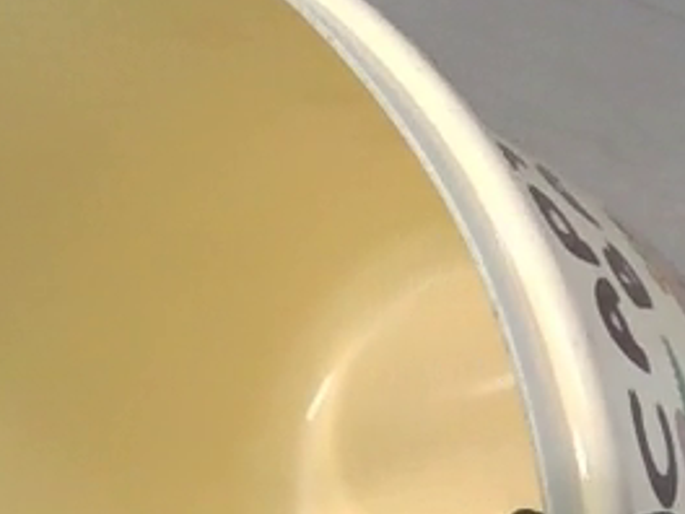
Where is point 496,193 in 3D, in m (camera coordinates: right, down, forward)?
(0.019, -0.008, 0.142)

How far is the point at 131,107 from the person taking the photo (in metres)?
0.233

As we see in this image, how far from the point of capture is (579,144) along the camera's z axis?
19.66 inches

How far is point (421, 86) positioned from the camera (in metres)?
0.149

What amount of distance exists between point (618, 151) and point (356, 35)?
1.200 feet

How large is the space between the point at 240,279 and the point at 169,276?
0.049ft

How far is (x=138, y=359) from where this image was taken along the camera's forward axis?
0.266 metres

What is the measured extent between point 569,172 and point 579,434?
1.233 ft

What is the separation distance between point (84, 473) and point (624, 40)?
0.343m

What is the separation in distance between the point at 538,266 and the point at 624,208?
36.8 centimetres

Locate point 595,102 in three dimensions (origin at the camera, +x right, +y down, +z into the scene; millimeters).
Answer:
(113, -69, 504)

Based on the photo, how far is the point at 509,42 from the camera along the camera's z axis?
50.8cm

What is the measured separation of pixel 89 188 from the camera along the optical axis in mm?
246

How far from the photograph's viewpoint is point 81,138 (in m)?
0.237

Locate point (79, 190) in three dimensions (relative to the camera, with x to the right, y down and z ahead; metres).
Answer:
(-0.050, -0.012, 0.246)

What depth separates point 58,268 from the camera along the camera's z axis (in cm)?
25.4

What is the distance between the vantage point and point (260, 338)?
0.272 m
